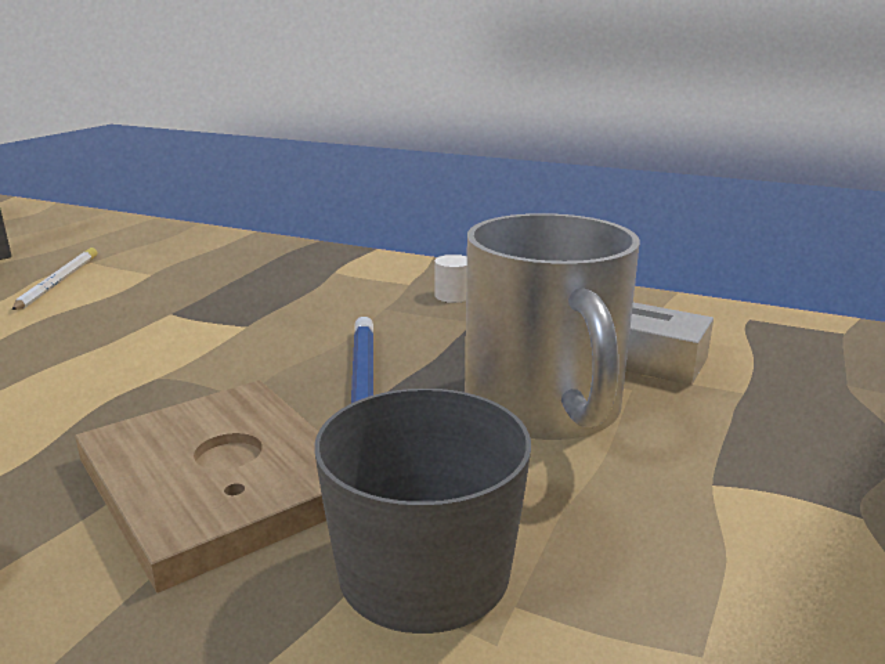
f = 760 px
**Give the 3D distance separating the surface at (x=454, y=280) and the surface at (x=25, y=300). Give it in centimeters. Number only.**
27.4

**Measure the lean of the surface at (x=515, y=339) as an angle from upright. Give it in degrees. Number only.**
0

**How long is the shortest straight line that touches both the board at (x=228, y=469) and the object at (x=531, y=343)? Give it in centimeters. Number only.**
7.5

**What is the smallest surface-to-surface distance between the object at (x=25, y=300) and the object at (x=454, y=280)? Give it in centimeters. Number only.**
26.0

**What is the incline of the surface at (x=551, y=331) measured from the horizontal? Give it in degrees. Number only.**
90

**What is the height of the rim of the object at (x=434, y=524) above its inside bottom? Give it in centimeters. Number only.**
4.5

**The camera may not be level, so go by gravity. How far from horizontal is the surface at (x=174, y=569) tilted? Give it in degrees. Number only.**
90

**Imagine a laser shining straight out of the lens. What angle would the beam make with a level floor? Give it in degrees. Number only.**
24

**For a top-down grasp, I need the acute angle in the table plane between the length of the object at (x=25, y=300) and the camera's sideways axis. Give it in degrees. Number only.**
89

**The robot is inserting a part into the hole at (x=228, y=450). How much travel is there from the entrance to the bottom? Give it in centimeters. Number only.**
0.5

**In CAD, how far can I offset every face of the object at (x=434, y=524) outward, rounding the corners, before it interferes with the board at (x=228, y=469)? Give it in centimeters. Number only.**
1.3

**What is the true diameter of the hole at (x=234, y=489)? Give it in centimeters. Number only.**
0.8

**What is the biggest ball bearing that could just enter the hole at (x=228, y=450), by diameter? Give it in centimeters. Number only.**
2.7

